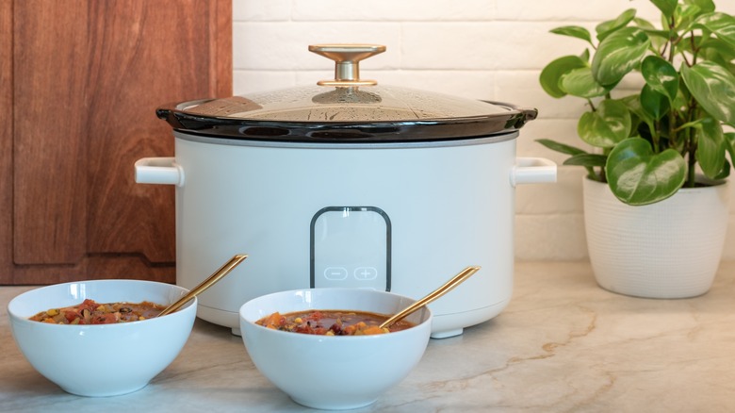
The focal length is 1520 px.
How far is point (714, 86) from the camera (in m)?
1.54
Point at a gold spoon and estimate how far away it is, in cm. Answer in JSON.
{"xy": [432, 295], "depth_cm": 135.0}
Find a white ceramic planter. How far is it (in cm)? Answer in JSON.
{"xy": [657, 240], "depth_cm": 165.3}
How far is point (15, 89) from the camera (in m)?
1.67
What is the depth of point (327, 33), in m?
1.80
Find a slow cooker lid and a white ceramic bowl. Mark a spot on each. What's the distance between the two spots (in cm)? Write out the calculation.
Slow cooker lid: pixel (347, 109), depth ≈ 141.8 cm
White ceramic bowl: pixel (334, 355), depth ≈ 124.5 cm
Offset in the image plane ≈ 21.2 cm
Depth offset = 141.8 - 124.5 = 17.3 cm
Distance = sqrt(offset in the image plane^2 + depth offset^2) = sqrt(21.2^2 + 17.3^2) = 27.4 cm
